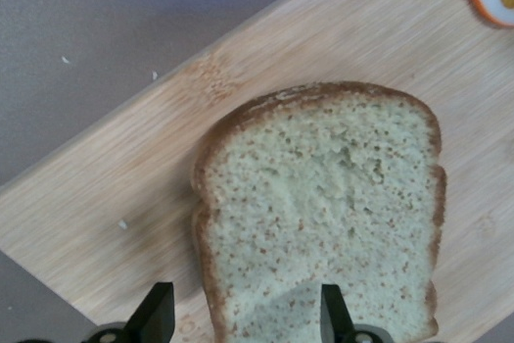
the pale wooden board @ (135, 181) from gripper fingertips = 0.071 metres.
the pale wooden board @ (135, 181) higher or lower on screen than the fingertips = Higher.
